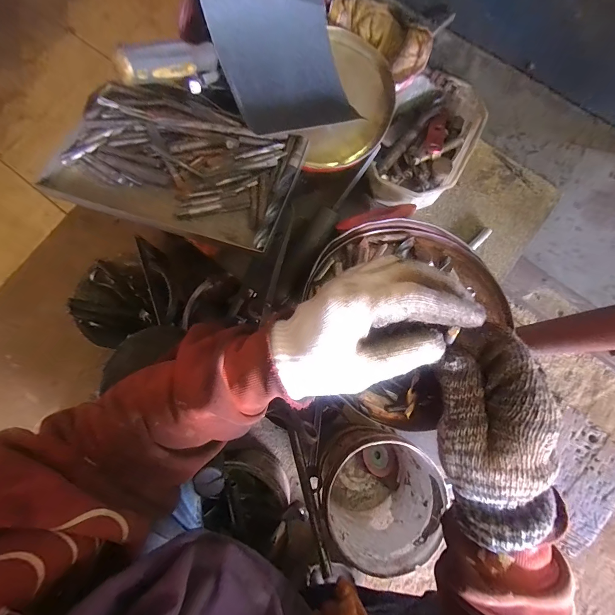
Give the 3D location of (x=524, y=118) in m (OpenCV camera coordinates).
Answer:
(0.278, -0.241, 0.396)

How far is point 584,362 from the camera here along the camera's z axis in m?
0.685

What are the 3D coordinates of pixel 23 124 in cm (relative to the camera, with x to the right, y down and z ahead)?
(-69.6, -44.8, 75.8)

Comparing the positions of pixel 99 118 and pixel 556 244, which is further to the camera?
pixel 556 244

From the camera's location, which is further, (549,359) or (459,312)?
(549,359)

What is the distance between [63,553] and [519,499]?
0.985 ft

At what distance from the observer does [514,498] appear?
20.4 cm

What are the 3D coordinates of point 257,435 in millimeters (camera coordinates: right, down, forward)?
(-109, 281, 677)

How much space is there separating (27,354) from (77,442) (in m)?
0.690

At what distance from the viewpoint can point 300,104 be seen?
0.386 m

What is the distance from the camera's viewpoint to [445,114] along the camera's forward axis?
1.398ft

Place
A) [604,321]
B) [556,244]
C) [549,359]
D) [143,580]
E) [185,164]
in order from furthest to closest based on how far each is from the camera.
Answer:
[549,359], [556,244], [604,321], [185,164], [143,580]

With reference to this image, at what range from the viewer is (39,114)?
772 millimetres

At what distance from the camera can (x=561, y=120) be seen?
1.218ft

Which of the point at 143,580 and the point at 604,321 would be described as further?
the point at 604,321

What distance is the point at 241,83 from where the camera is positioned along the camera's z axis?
0.360 meters

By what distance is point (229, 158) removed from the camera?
13.63 inches

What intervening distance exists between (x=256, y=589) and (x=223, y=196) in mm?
361

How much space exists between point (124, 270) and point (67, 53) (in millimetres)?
699

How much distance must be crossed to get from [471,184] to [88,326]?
64.3cm

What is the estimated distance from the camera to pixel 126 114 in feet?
1.128

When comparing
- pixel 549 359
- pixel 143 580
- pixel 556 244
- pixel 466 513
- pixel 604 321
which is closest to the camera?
pixel 143 580

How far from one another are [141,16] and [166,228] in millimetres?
953
